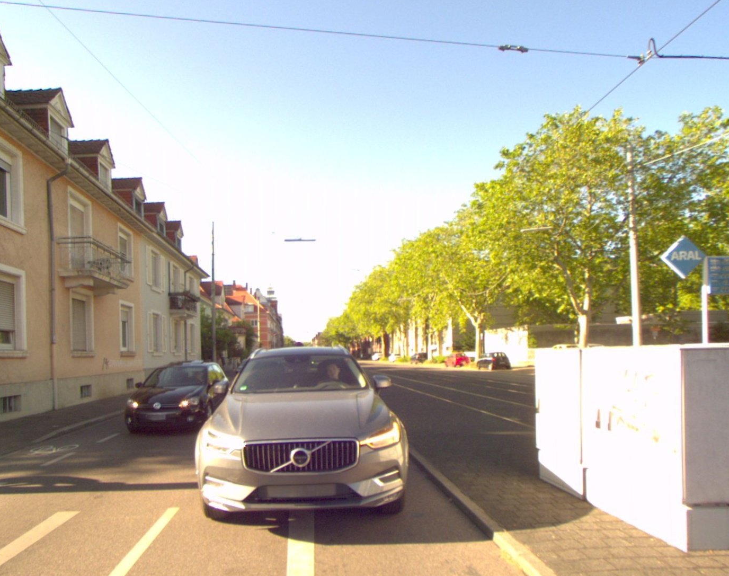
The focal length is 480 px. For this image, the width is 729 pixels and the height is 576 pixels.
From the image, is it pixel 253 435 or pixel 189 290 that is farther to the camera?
pixel 189 290

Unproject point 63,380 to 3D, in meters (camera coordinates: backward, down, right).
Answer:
(-13.25, 2.76, -9.21)

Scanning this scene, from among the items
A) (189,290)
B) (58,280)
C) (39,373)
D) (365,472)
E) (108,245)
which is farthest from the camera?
(189,290)

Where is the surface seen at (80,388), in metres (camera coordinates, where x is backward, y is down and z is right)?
(-14.14, 3.18, -9.26)

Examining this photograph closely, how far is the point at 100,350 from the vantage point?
16.0m

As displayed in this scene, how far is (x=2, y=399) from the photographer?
1016 centimetres

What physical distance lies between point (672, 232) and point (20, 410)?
33297 millimetres

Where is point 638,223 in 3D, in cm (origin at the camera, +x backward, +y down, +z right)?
(-3028, -328, 1483)

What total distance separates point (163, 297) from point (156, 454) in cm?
1805

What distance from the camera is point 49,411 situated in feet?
39.8

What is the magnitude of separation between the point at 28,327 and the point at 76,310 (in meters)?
3.34

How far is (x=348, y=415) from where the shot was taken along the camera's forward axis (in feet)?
15.0

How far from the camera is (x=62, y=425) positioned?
34.6 feet

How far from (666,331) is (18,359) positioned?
167 feet

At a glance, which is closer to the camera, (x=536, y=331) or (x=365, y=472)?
(x=365, y=472)

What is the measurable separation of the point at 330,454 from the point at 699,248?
92.8 ft

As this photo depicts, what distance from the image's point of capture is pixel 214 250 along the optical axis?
38.2 m

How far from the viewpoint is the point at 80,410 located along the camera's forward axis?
13241 mm

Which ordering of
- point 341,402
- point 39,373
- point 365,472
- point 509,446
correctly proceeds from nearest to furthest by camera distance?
point 365,472 < point 341,402 < point 509,446 < point 39,373

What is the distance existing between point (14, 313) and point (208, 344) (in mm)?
25967

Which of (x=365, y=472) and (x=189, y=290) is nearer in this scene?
(x=365, y=472)

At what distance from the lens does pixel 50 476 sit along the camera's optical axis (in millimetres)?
6273

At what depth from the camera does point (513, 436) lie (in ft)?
28.4
